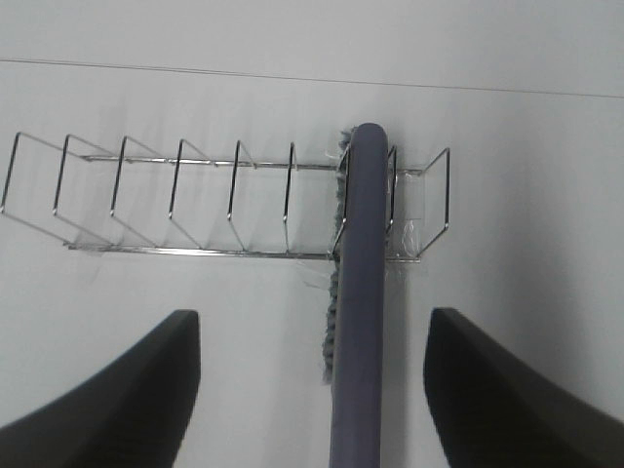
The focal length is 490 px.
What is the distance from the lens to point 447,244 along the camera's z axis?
0.414m

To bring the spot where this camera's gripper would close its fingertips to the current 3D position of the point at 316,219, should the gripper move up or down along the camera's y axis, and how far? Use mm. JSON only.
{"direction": "up", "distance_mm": 29}

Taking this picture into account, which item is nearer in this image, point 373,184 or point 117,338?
point 373,184

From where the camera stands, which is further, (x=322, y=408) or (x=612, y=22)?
(x=612, y=22)

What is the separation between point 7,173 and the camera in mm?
424

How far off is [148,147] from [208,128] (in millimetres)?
54

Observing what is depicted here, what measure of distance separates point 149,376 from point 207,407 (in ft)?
1.094

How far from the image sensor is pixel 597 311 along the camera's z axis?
40.4cm

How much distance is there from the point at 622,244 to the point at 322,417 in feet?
0.945

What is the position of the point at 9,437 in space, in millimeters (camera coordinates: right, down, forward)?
(-41, 30, 67)

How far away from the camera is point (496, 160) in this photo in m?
0.427

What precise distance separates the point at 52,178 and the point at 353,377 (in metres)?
0.309

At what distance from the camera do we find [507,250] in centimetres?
41.3

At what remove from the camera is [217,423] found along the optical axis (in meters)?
0.389

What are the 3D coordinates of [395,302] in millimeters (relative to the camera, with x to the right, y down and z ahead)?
(69, 71, 406)

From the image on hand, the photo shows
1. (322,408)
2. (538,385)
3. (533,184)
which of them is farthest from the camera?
(533,184)

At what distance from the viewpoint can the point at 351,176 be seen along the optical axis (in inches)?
14.30

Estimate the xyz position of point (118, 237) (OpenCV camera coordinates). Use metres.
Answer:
(-0.164, 0.017, 0.415)

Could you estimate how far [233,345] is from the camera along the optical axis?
40.0 cm

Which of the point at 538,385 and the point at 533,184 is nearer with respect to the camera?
the point at 538,385

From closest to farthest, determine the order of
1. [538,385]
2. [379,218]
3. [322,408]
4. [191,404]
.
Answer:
[538,385] < [191,404] < [379,218] < [322,408]

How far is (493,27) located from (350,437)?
1.235 ft

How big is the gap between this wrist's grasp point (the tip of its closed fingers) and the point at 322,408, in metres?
0.296

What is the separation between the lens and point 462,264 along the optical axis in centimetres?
41.1

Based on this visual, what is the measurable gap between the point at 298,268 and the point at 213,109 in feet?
0.531

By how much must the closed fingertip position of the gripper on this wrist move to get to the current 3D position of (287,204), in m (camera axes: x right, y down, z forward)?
(-0.020, -0.041, 0.261)

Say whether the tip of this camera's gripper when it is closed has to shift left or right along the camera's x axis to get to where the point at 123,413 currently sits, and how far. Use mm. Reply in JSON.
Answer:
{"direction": "left", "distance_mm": 29}
